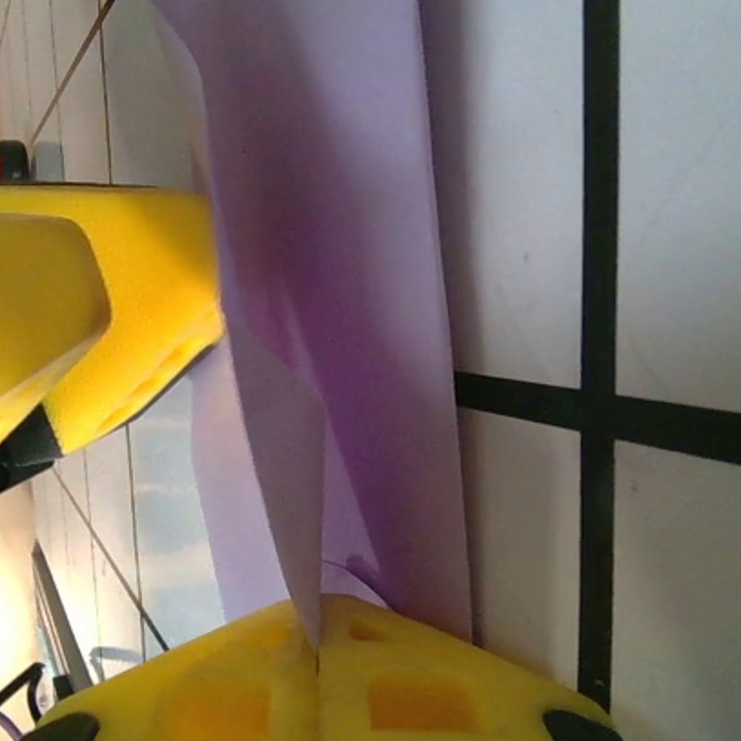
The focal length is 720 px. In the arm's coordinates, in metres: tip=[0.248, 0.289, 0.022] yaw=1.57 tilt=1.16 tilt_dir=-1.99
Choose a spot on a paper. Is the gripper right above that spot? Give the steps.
Paper: at (297, 59)
Going straight down, the gripper lands at: (400, 617)
Offset right in the image ≈ -0.013 m
Offset up in the image ≈ 0.077 m
Image right, in the arm's axes = (cos(yaw), sin(yaw)) = (cos(1.57), sin(1.57)) = (0.001, 1.000)
Image up, in the arm's axes = (-sin(yaw), cos(yaw)) = (-1.000, 0.001)
Move = offset right · image right + offset up · image up = -0.013 · (0.001, 1.000) + 0.077 · (-1.000, 0.001) = (-0.077, -0.013) m
Target = tip + move = (0.248, 0.289) + (-0.077, -0.013) = (0.171, 0.276) m
Length of the move = √((-0.077)² + (-0.013)²) = 0.078 m
Lined up (within 0.02 m)? 0.078 ≥ 0.02, so no
